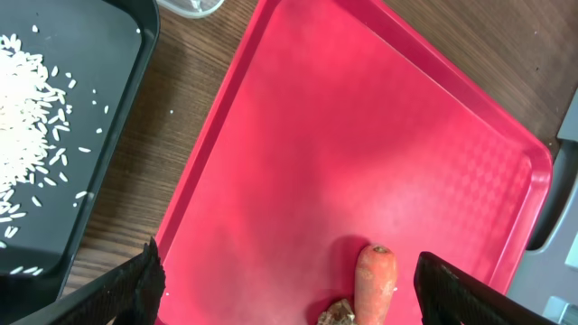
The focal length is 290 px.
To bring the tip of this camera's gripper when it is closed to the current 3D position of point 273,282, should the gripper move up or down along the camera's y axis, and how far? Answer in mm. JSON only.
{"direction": "down", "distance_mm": 63}

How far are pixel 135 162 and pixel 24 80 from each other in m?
0.068

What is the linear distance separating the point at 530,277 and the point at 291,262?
31.2cm

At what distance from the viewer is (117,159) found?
180 mm

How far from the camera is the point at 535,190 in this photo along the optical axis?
359mm

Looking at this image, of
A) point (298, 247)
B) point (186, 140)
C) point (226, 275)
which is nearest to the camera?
point (186, 140)

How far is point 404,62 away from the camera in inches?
9.96

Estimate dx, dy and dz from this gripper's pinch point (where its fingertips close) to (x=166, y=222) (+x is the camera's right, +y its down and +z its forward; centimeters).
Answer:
(-7.8, 0.4, 9.2)

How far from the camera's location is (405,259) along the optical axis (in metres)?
0.295

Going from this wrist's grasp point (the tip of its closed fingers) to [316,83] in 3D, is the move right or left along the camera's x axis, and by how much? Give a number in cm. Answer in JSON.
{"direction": "right", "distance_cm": 2.1}

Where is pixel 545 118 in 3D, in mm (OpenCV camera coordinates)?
(316, -56, 357)

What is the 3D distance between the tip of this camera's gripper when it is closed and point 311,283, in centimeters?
17.4

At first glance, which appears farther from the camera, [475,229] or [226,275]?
[475,229]

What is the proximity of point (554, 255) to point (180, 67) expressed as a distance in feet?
1.445

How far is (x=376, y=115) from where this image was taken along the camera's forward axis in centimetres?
25.1

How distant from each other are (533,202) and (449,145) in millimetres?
168

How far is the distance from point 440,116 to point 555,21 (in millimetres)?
204

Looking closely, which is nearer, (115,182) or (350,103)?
(115,182)

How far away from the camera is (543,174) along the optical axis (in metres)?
0.355

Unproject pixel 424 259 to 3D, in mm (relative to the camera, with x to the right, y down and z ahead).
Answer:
(41, 29, 89)

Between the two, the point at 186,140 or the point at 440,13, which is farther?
the point at 440,13

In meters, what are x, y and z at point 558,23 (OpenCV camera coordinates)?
(0.310, -0.162, 0.336)

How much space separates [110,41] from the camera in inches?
6.60

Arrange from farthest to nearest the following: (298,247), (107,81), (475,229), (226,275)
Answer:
(475,229) → (298,247) → (226,275) → (107,81)

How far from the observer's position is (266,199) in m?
0.224

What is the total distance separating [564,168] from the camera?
0.362 metres

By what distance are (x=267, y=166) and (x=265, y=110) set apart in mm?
41
